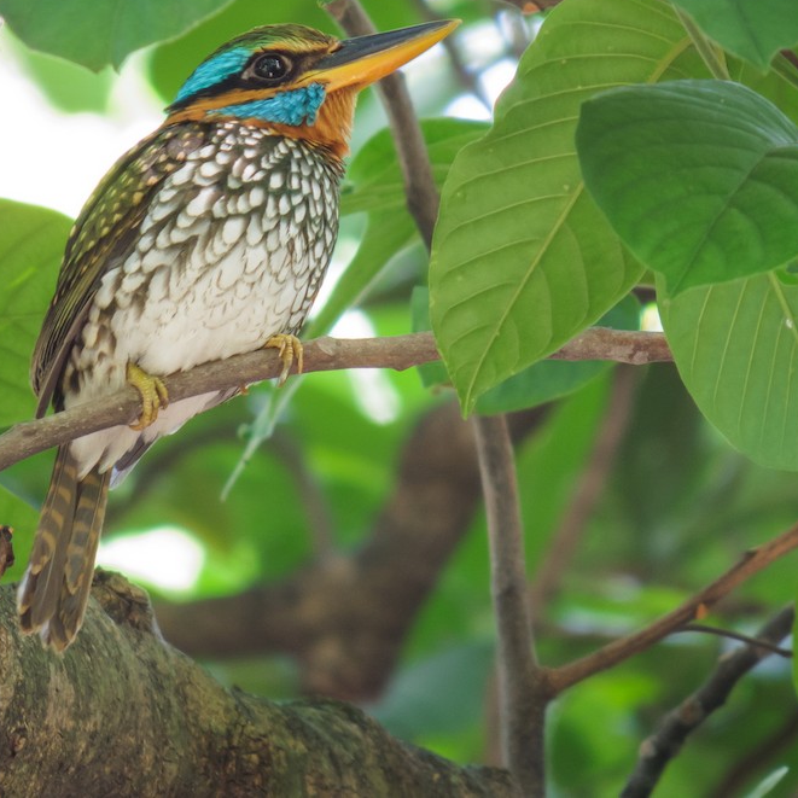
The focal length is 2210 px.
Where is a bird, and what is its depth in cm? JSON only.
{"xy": [191, 268], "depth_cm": 74.8}
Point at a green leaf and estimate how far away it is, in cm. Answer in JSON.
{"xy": [540, 196], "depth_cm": 57.9}
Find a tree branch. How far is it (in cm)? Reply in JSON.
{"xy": [112, 414], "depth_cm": 60.0}
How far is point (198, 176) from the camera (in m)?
0.758
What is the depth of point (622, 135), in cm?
49.0
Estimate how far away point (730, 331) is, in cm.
62.6
